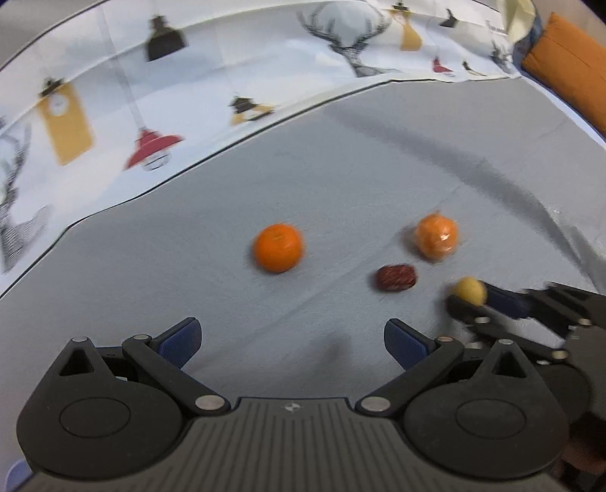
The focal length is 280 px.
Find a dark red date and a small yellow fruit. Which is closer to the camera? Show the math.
Dark red date: pixel (395, 277), depth ≈ 20.1 cm
Small yellow fruit: pixel (469, 291), depth ≈ 17.7 cm
Compare the depths: 17.7 < 20.1
Closer: small yellow fruit
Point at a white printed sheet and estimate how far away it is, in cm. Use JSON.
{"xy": [189, 94], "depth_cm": 32.5}
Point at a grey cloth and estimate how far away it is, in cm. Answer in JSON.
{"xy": [341, 170], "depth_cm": 27.8}
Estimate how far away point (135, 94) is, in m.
0.290
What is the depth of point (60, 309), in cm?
19.7
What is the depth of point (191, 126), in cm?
32.6
